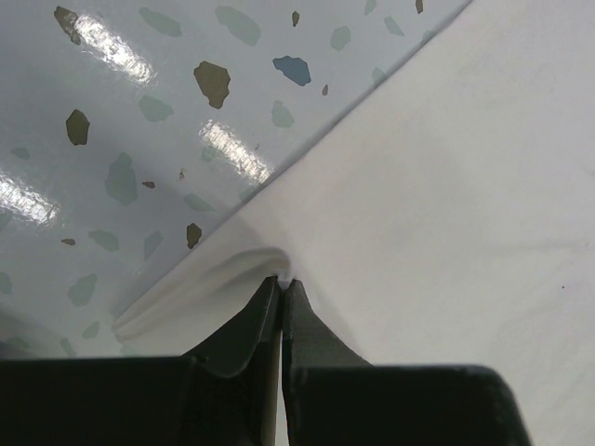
hey which is further back, pixel (323, 254) or pixel (456, 295)
pixel (456, 295)

Depth estimate for pixel (143, 189), please. I need it in cm. Number only.
16.1

What is the true 3D distance from pixel (66, 322) to pixel (462, 361)? I need it in cm. Number only.
26.4

Work out which of pixel (66, 322) and pixel (462, 361) is closer to the camera.
pixel (66, 322)

How far is pixel (456, 295) to pixel (343, 86)? I need it in cm. Number only.
16.4

Range to pixel (343, 86)? I need it in cm. Number only.
18.2

Is it more than 16 cm from the camera to pixel (566, 283)?
yep

